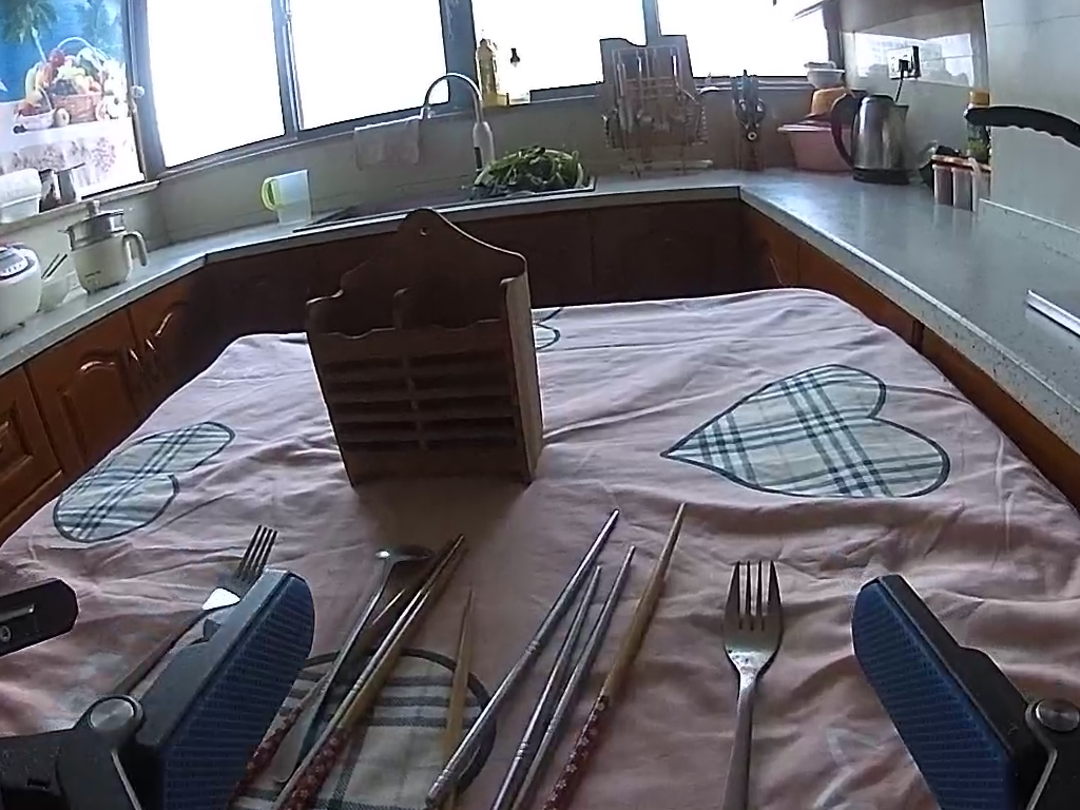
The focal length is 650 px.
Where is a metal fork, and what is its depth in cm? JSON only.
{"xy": [751, 604], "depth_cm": 29.6}
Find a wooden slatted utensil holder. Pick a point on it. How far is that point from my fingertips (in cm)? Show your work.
Where the fingertips would meet: pixel (585, 567), depth: about 12.9 cm
Wooden slatted utensil holder: pixel (422, 347), depth: about 41.0 cm
Ahead = object depth - fingertip depth = 41.0 - 12.9 = 28.1 cm
Right of the fingertips: about -10.3 cm
Down from the fingertips: about -6.3 cm
Total distance = sqrt(ahead^2 + right^2 + down^2) = sqrt(28.1^2 + (-10.3)^2 + (-6.3)^2) = 30.6 cm
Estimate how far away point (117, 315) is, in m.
1.193
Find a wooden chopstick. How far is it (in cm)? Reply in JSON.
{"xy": [575, 766], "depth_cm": 22.5}
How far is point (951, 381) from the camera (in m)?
0.542
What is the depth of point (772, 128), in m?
1.765
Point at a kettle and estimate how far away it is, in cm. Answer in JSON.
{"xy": [873, 142], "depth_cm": 138.6}
